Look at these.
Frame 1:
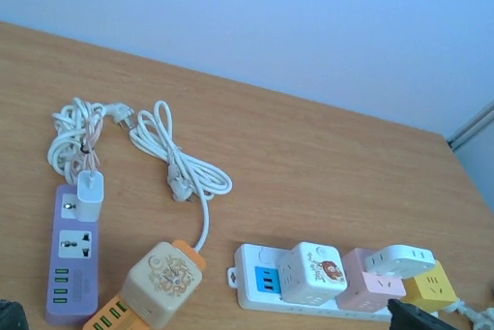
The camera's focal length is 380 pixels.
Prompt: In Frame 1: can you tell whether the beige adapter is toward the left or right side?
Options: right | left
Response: left

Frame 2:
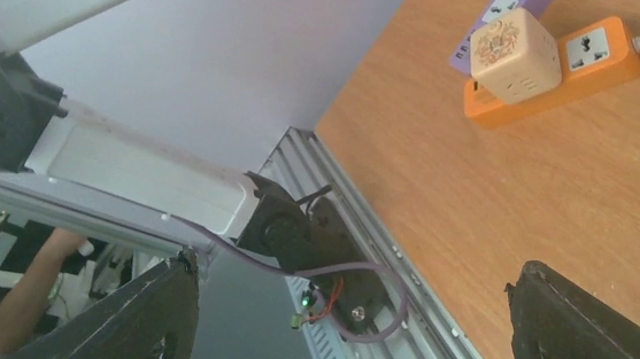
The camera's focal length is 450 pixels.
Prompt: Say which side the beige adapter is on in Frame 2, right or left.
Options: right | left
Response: right

